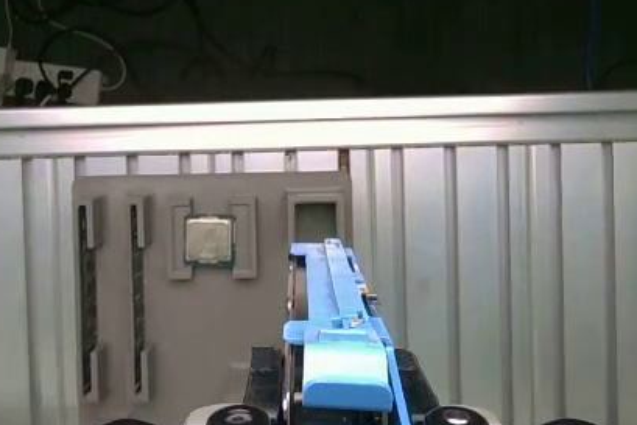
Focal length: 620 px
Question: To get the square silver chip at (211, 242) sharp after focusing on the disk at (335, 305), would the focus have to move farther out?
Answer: Yes

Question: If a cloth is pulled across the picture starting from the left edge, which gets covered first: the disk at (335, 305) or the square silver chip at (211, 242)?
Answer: The square silver chip

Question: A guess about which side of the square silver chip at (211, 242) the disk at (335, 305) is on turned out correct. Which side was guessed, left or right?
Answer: Right

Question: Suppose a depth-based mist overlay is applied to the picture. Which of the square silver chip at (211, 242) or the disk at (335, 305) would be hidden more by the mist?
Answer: The square silver chip

